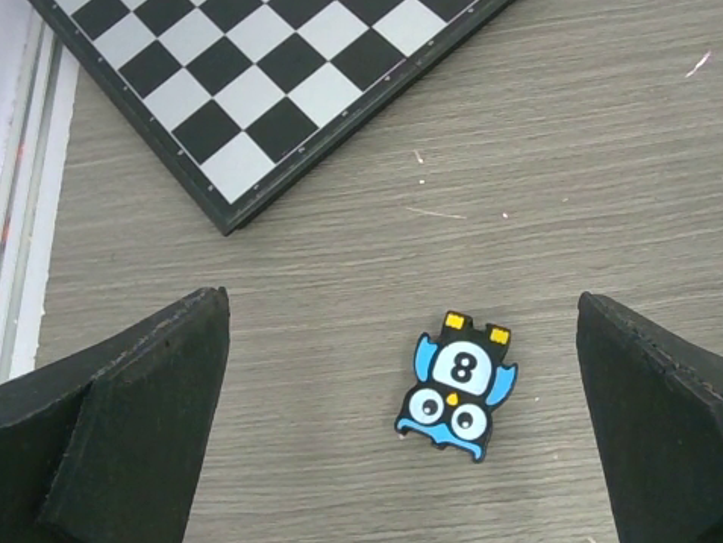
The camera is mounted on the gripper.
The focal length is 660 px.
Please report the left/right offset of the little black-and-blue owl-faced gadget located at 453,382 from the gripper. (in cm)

About 2.4 cm right, I think.

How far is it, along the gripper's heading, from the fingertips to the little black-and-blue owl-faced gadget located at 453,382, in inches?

That'd be 2.8 in.

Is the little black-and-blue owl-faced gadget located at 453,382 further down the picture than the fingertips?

Yes.

